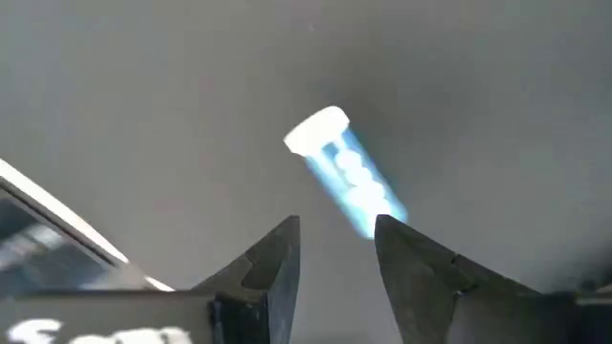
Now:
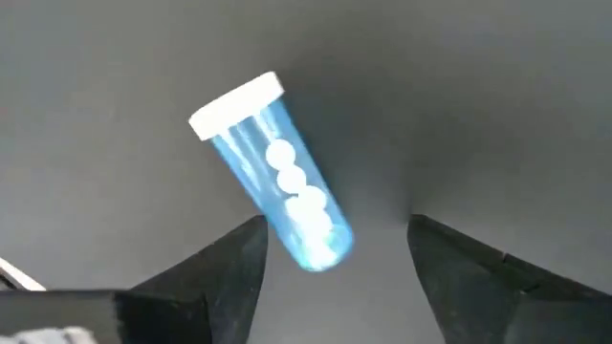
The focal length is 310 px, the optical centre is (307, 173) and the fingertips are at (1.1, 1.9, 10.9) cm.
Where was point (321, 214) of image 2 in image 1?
[381, 200]
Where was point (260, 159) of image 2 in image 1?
[333, 164]
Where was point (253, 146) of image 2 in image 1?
[330, 157]
